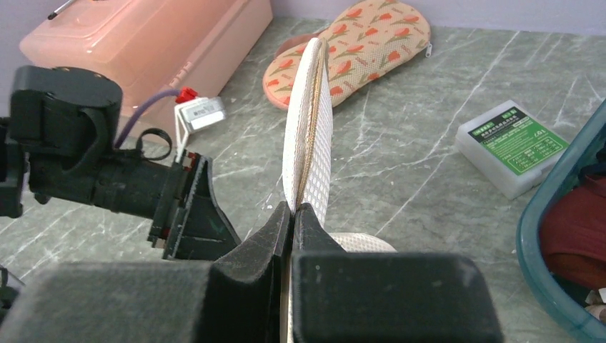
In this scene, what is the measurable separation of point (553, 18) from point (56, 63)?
30.17 inches

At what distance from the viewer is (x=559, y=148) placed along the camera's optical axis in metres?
0.356

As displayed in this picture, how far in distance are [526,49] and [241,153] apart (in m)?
0.501

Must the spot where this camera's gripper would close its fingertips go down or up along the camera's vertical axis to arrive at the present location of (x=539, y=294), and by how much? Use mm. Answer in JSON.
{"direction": "down", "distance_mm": 85}

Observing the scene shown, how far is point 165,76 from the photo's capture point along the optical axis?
481mm

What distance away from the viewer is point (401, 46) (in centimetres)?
51.2

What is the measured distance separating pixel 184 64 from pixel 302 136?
1.474ft

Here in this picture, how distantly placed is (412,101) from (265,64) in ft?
1.025

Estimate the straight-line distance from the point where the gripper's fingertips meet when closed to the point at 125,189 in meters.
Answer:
0.198

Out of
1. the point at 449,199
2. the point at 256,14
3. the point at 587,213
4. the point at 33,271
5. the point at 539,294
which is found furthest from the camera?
the point at 256,14

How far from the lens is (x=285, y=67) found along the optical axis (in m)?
0.553

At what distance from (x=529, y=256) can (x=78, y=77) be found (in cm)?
40.1

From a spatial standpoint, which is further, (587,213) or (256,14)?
(256,14)

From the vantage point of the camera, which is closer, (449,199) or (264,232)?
(264,232)

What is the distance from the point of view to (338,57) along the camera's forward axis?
0.529 m

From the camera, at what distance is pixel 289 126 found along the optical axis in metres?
0.135

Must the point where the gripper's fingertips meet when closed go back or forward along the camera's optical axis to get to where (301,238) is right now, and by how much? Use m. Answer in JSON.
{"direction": "back", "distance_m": 0.054}

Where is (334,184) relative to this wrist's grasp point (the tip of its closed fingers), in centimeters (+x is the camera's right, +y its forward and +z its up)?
(4.3, 29.9, -0.2)

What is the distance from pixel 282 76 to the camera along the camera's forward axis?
1.755 ft

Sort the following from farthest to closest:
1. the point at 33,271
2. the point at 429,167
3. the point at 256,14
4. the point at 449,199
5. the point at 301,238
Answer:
1. the point at 256,14
2. the point at 33,271
3. the point at 429,167
4. the point at 449,199
5. the point at 301,238

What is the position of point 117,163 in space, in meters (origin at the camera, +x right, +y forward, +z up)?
(-0.169, 0.272, 0.005)

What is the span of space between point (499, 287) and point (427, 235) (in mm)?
90

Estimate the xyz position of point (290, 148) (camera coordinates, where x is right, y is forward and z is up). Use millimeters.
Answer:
(-8, 132, 9)

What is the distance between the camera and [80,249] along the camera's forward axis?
1.620 ft

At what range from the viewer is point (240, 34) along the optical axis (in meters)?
0.620

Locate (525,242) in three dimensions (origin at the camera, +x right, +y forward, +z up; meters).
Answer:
(0.193, 0.273, -0.065)

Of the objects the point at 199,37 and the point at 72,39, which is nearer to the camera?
the point at 72,39
